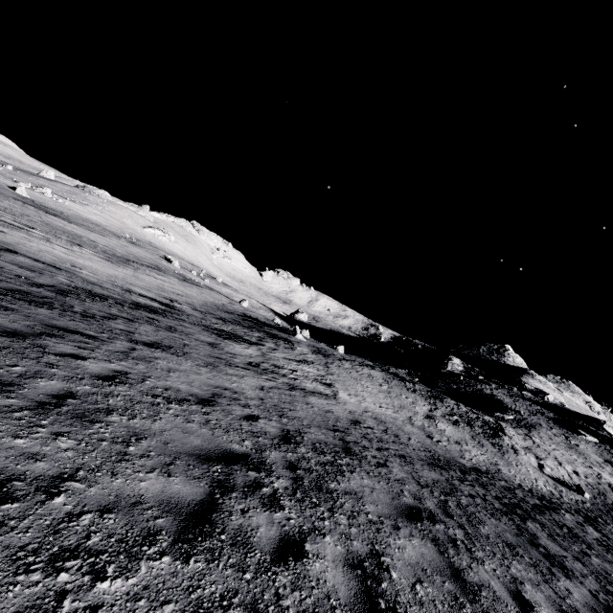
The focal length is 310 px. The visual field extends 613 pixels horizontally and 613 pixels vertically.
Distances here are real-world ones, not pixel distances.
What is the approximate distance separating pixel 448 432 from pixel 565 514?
23.4 feet

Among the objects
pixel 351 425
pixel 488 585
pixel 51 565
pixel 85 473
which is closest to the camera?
pixel 51 565

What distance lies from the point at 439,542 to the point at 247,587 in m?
4.28

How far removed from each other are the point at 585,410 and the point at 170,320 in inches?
2995

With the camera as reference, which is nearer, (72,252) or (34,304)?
(34,304)

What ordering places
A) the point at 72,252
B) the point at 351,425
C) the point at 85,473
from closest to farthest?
the point at 85,473 < the point at 351,425 < the point at 72,252

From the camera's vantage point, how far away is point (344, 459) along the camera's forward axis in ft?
25.6

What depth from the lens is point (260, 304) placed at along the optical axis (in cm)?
7625

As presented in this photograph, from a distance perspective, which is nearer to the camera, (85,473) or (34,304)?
(85,473)

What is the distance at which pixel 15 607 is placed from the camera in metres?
2.02

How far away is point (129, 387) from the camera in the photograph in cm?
625

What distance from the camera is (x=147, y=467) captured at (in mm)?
4039

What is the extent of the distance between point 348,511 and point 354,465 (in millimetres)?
2572

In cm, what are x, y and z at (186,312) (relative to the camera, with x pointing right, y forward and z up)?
(-815, 2078, -42)

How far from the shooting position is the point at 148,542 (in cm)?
295

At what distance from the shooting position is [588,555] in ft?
28.4

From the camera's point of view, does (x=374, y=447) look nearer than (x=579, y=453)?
Yes

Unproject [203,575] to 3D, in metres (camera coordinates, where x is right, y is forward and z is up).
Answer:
(-0.96, 2.86, -2.51)

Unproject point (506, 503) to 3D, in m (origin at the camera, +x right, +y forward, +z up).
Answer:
(6.89, 10.57, -6.79)

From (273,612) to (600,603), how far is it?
7.44 m

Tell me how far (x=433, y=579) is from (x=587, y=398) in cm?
8783

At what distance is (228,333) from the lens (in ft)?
67.2

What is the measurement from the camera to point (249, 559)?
3281 mm
